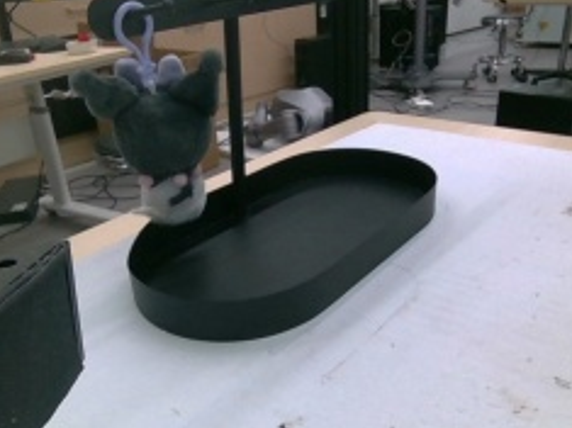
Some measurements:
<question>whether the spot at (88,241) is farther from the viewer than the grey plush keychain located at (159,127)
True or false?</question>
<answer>True</answer>
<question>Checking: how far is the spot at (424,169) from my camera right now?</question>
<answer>The camera is separated from the spot at (424,169) by 48.8 cm.</answer>
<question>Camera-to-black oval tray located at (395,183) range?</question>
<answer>Relative to the camera, the black oval tray located at (395,183) sits at a depth of 52.4 cm.</answer>
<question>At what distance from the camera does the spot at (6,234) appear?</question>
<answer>The camera depth at the spot at (6,234) is 199.5 cm.</answer>
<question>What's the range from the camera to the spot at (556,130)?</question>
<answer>The camera is separated from the spot at (556,130) by 202.8 cm.</answer>
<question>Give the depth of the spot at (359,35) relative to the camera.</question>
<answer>Measured from the camera, the spot at (359,35) is 204.8 cm away.</answer>
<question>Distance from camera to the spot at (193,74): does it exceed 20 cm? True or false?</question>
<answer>True</answer>
